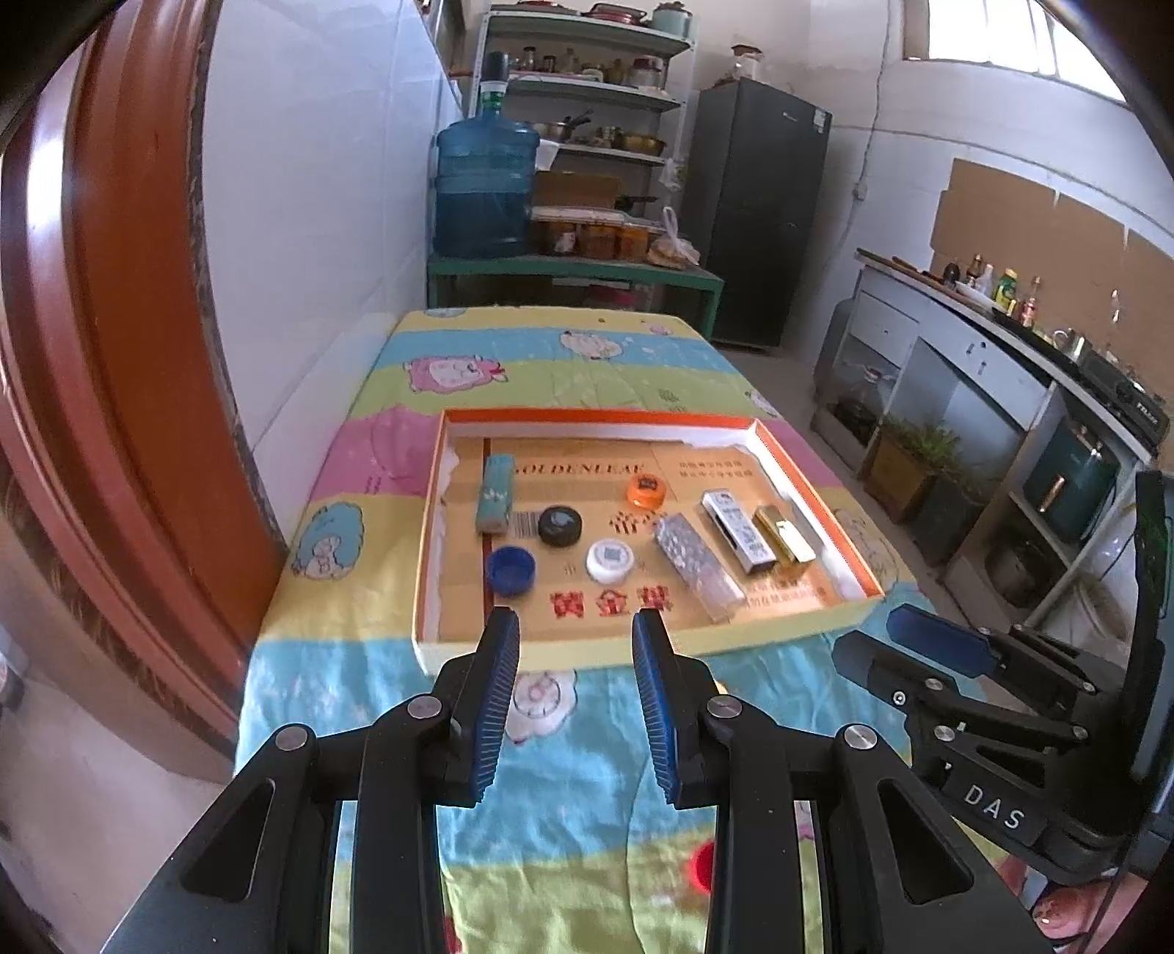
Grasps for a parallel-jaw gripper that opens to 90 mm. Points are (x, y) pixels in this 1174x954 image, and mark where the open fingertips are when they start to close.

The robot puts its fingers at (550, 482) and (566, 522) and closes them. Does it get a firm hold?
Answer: No

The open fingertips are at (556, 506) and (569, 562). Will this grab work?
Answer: Yes

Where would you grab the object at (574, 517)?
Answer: [[523, 528], [596, 536]]

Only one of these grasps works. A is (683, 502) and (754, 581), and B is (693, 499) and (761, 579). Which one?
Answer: B

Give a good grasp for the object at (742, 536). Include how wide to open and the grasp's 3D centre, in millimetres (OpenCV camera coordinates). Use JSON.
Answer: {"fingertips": [[696, 499], [762, 578]], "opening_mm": 90, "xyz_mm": [113, 25, 330]}

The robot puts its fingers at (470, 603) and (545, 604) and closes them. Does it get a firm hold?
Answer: No

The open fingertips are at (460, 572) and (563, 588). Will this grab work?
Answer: Yes

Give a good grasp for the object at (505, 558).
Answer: [[470, 576], [552, 577]]

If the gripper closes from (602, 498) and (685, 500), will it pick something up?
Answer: Yes

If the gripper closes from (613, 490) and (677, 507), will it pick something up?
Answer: Yes

